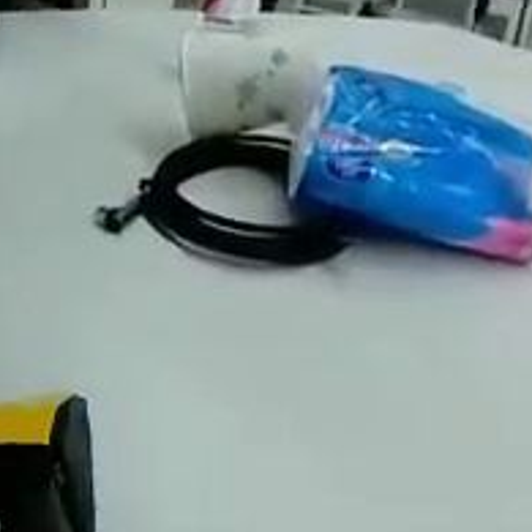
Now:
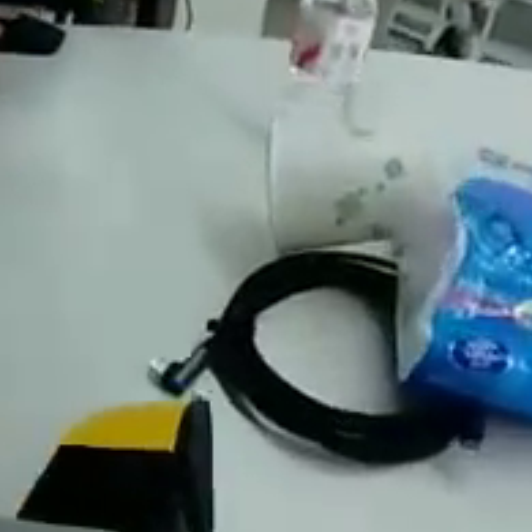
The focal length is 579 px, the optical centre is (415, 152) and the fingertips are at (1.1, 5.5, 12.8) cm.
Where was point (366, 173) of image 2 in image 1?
[258, 63]
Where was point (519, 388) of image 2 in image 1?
[384, 196]
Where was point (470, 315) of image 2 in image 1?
[343, 149]
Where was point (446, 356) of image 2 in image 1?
[321, 169]
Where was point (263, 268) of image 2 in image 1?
[181, 148]
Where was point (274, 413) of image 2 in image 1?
[193, 237]
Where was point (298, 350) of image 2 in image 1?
[213, 202]
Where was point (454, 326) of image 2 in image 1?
[329, 154]
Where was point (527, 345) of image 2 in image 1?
[390, 166]
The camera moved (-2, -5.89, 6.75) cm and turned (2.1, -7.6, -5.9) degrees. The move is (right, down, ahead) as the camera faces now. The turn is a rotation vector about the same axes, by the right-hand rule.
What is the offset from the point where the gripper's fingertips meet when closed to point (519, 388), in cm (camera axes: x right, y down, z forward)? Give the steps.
In image 1: (384, 196)
Lens distortion: too large to triangulate
Depth ≈ 21.0 cm
Right of the camera ≈ 4.1 cm
Down from the camera ≈ 9.2 cm
From the fingertips = (right, down, depth) - fingertips = (4.1, 9.2, 21.0) - (1.1, 5.5, 12.8) = (3.0, 3.7, 8.2) cm
Would the fingertips close on that exact spot? no
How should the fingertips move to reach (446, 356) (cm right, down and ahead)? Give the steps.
In image 1: (321, 169)
Lens distortion: small
Corrected for the turn = (321, 169) rotated by (-2.1, 7.6, 5.9) degrees = (396, 184)
Parallax in y = 184 - 356 = -172 px
Pixels from centre = 184 - 152 = 32 px
Depth = (focal length · move down - pixels from centre · move ahead) / parallax = (579 · (-5.89) - 32 · 6.75) / (-172) = (-3410.31 - 216) / (-172) = -3626.31 / (-172) = 21.1 cm
Right of the camera ≈ 1.2 cm
Down from the camera ≈ 7.8 cm
From the fingertips = (right, down, depth) - fingertips = (1.2, 7.8, 21.1) - (1.1, 5.5, 12.8) = (0.1, 2.3, 8.3) cm
Would the fingertips close on that exact spot? no
